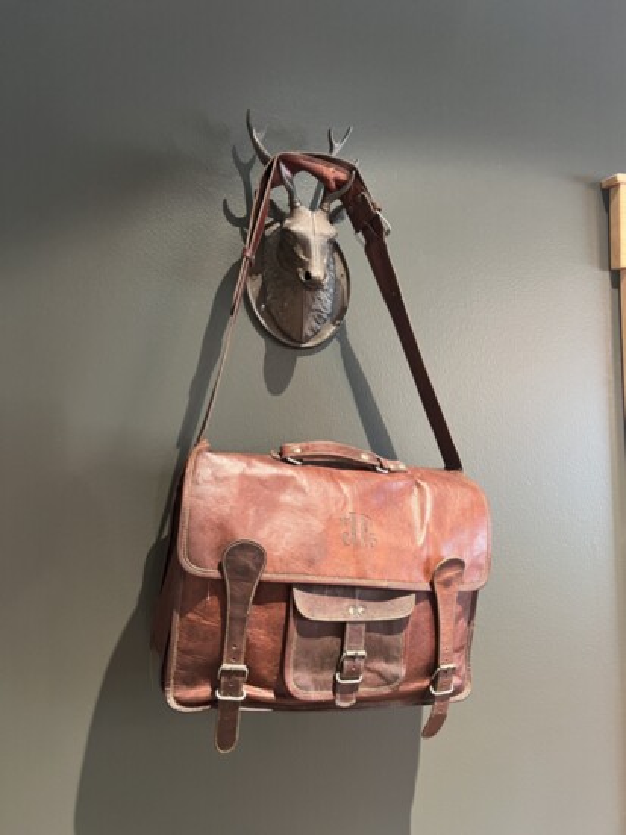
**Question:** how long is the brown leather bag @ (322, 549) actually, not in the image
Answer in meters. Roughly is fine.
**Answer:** 0.7 meters

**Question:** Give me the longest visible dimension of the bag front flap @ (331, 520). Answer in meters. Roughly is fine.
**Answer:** 0.4 meters

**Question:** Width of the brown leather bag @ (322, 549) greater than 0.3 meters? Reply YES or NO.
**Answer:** YES

